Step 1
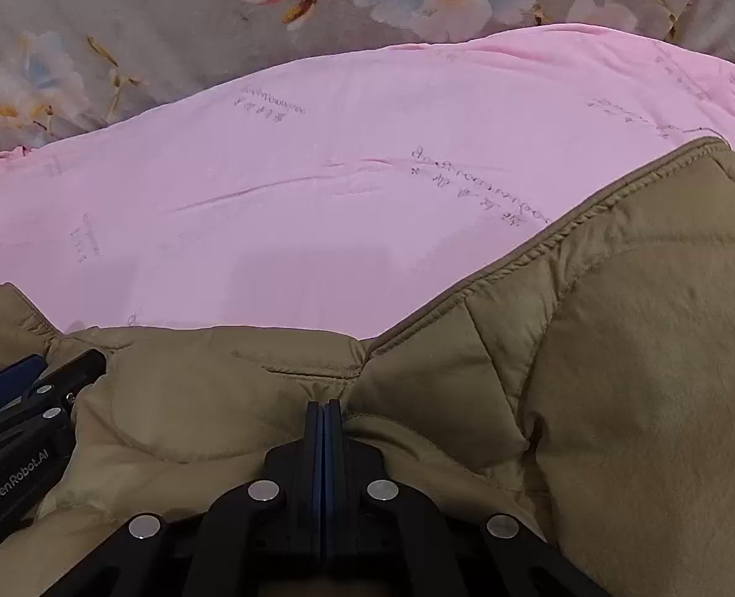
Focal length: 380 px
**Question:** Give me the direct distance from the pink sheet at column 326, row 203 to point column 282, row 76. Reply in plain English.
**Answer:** Roughly 23 cm in a straight line.

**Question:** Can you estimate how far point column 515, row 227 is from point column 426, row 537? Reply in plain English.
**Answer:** The distance is about 18 cm.

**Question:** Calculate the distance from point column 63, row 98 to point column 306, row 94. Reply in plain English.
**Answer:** roughly 44 cm

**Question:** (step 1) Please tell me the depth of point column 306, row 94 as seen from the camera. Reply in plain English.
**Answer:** The camera is 34 cm from point column 306, row 94.

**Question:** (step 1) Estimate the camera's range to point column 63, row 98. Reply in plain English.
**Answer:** The depth is 41 cm.

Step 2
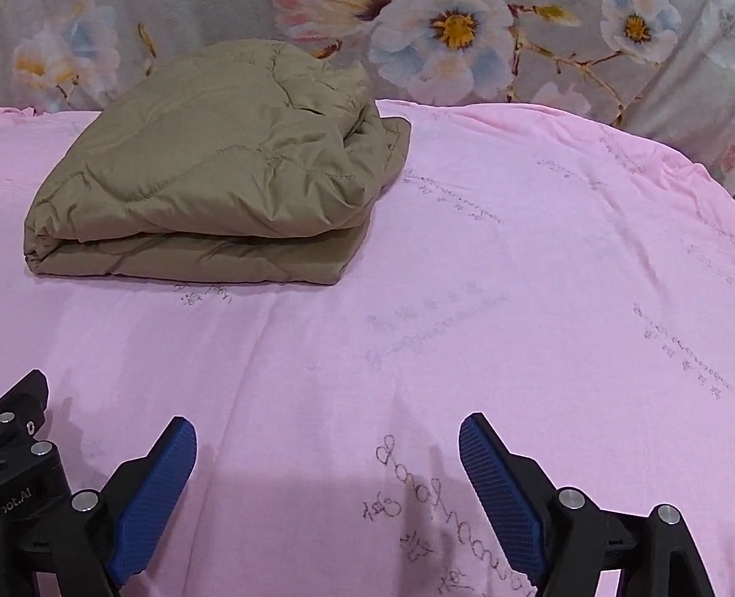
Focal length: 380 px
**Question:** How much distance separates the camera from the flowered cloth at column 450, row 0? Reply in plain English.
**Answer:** Around 41 cm.

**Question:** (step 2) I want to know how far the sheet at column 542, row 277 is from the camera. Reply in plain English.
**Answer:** The sheet at column 542, row 277 sits about 24 cm away.

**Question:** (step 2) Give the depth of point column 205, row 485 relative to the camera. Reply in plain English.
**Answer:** Roughly 12 cm.

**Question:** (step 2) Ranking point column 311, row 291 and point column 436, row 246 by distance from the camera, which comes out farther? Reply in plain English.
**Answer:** Farther: point column 436, row 246

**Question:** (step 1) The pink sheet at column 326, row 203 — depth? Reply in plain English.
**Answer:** That's 25 cm.

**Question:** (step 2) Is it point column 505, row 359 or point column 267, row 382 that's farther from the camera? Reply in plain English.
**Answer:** The farther one is point column 505, row 359.

